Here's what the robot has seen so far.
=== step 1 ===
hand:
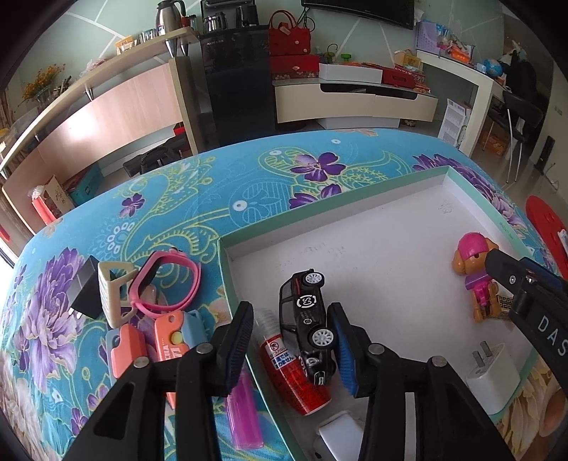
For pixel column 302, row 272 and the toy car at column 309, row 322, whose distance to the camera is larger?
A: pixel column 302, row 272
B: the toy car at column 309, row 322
A
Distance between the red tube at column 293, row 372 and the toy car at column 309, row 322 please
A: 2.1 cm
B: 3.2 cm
B
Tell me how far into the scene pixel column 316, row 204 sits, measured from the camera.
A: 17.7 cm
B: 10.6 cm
A
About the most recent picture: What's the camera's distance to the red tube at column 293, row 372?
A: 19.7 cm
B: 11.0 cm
B
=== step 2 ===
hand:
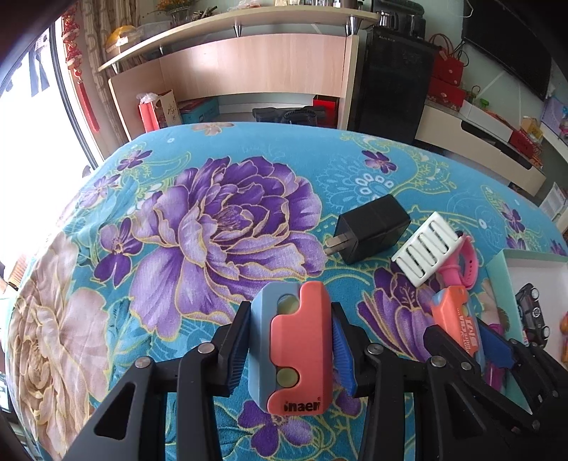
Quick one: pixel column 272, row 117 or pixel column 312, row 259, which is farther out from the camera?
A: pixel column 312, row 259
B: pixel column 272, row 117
B
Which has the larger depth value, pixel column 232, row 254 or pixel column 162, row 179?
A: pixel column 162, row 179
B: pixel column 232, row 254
A
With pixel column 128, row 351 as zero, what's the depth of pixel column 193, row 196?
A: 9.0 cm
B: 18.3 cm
A
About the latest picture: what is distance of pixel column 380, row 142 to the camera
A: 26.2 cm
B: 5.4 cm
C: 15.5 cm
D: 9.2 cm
A
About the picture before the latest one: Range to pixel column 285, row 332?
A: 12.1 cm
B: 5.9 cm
A
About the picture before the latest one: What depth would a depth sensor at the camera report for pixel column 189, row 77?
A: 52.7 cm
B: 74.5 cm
B
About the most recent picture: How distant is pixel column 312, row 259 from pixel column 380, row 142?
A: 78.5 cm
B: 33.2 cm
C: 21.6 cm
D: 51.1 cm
C
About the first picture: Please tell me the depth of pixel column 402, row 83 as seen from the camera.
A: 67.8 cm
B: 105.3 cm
B
